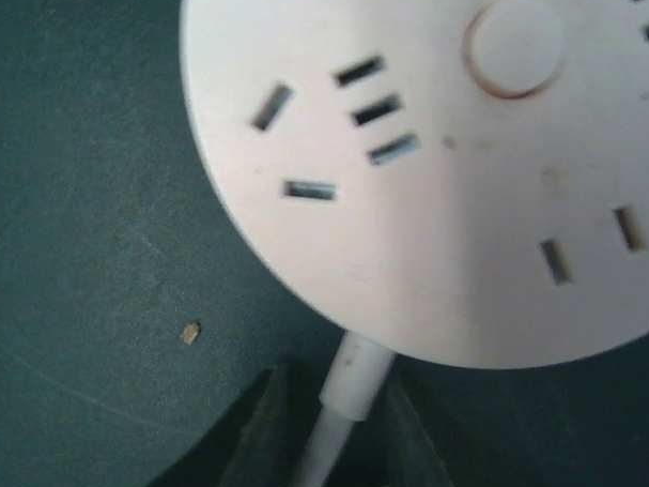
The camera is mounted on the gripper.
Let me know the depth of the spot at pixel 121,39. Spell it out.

nine centimetres

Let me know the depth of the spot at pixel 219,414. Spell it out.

ten centimetres

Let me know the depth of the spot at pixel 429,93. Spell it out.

six centimetres

